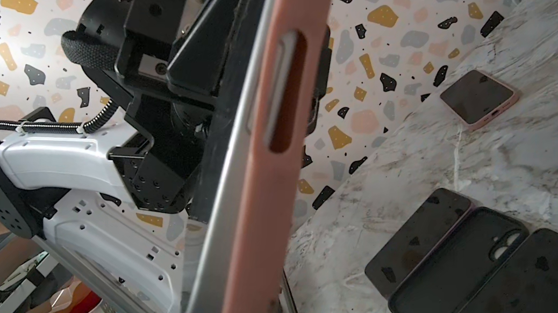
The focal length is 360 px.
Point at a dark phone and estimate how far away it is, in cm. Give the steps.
Pixel: (433, 220)
Edge pixels: (373, 284), (458, 194)
Size in pixels = √((458 - 373)² + (284 - 194)²) = 124 px
Real size ≈ 14.6 cm
Distance from the camera = focal length · real size / size in pixels = 360 · 14.6 / 124 = 42.4 cm
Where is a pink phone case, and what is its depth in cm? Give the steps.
Pixel: (296, 37)
Edge pixels: (260, 77), (313, 88)
Size in pixels = √((313 - 260)² + (88 - 77)²) = 54 px
Real size ≈ 1.1 cm
Distance from the camera = focal length · real size / size in pixels = 360 · 1.1 / 54 = 7.3 cm
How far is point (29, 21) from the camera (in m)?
0.69
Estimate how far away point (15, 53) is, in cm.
69.5
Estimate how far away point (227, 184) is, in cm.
6.9
